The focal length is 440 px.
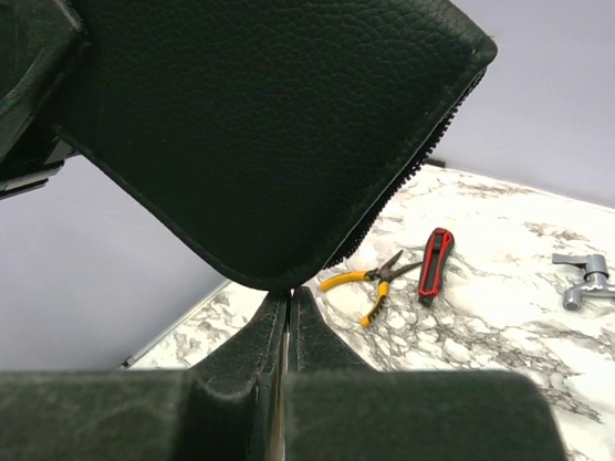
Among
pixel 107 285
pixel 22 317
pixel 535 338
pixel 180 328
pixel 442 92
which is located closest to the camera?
pixel 442 92

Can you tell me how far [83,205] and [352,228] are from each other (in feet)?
1.974

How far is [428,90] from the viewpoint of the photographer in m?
0.087

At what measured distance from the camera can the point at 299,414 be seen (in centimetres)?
3.2

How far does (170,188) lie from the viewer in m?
0.119

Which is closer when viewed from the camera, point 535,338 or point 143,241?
point 535,338

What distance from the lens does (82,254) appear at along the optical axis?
2.074 ft

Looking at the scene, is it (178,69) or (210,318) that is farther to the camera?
(210,318)

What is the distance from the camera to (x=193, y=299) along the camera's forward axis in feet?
2.580

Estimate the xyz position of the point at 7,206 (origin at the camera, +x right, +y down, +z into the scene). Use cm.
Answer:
(-38.2, -3.1, 54.9)

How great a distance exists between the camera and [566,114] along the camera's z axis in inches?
24.89

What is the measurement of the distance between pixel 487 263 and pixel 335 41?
62.0 centimetres

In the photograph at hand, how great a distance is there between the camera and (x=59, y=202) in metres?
0.587

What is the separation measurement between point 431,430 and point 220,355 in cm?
6.4

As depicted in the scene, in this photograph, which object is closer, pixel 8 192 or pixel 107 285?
pixel 8 192

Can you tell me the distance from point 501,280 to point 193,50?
60.6cm

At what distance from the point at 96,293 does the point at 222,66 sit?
2.148ft

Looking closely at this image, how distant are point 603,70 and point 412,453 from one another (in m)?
0.691

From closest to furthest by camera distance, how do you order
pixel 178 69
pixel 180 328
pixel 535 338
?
pixel 178 69 < pixel 535 338 < pixel 180 328

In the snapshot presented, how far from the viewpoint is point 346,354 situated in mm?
87

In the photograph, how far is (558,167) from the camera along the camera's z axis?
69.2 centimetres

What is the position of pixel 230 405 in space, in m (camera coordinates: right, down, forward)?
(-0.007, 0.017, 0.042)

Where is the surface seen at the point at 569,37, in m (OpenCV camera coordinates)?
(0.344, -0.255, 0.568)
